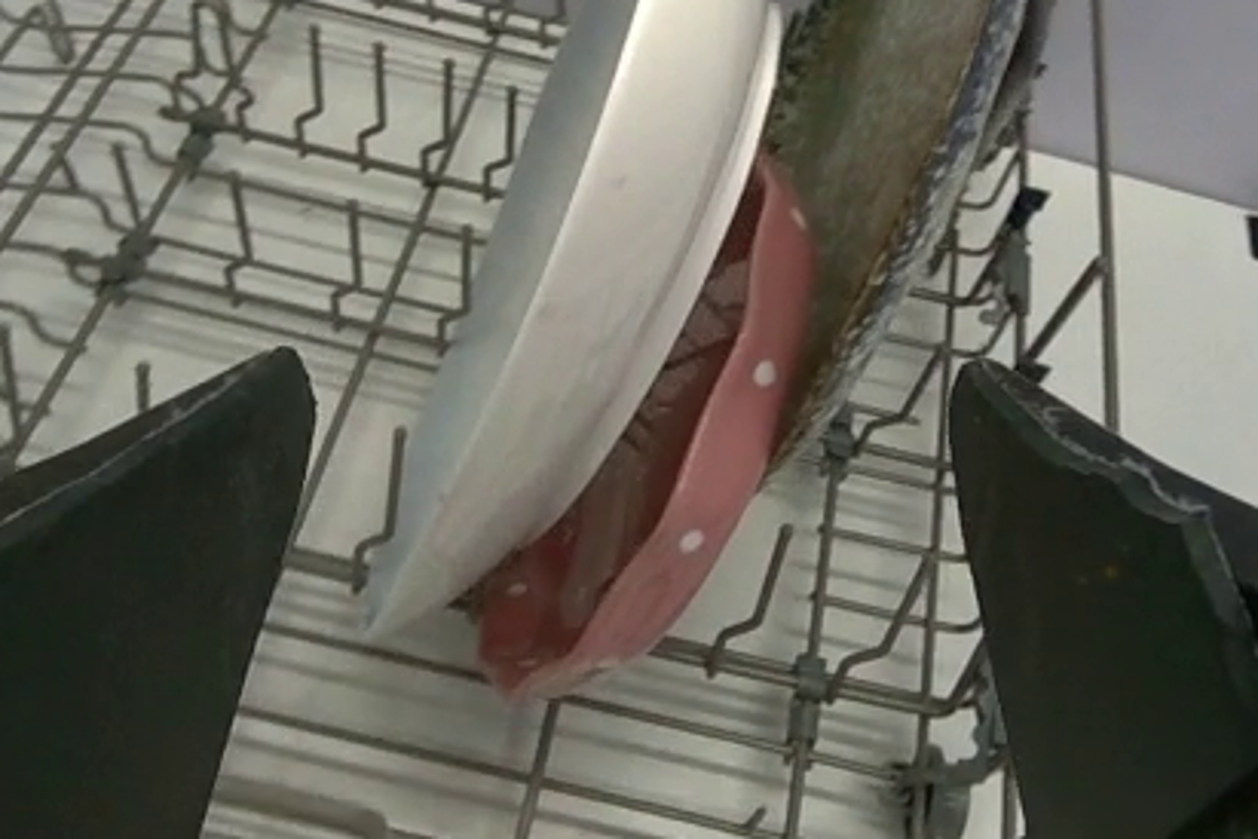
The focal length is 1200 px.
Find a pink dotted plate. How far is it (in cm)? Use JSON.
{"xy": [586, 601], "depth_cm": 33.4}
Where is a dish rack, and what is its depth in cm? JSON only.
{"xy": [114, 130], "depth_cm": 54.4}
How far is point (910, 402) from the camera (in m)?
0.527
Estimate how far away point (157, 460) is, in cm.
10.5
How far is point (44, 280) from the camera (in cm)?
50.1
